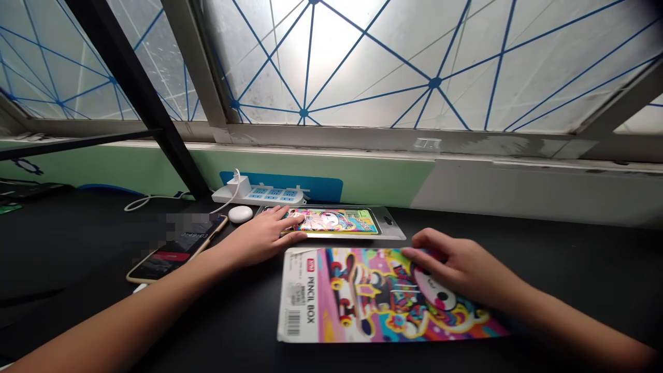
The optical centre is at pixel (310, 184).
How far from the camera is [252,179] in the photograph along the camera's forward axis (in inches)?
18.15

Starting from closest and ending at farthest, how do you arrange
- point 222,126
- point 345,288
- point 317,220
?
point 345,288 < point 317,220 < point 222,126

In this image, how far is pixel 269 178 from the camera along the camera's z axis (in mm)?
456

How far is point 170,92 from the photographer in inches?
17.28

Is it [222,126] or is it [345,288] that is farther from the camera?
[222,126]

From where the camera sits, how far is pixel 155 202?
0.51m

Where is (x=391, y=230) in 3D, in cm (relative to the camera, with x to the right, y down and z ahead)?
(15.3, 11.4, 30.7)

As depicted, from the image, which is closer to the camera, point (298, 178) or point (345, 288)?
point (345, 288)

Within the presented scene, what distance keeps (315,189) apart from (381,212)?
0.602 ft

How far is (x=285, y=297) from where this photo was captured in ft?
0.62

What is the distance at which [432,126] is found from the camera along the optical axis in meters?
0.37

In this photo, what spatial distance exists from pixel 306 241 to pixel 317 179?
20.7 centimetres

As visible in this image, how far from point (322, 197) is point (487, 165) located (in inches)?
14.95

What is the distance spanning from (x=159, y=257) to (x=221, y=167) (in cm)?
28.9

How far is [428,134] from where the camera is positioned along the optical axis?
38.2cm

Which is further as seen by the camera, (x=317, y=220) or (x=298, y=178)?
(x=298, y=178)

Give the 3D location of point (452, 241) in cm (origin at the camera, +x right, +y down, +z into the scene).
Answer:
(18.2, 9.5, 20.8)

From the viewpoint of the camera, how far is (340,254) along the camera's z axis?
21.8 cm

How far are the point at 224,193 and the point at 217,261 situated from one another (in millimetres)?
269

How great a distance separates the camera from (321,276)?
20.2cm

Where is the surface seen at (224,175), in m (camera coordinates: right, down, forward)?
(-0.245, -0.035, 0.470)

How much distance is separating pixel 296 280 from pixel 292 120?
1.405 feet

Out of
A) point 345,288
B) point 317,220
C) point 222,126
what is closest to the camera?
point 345,288
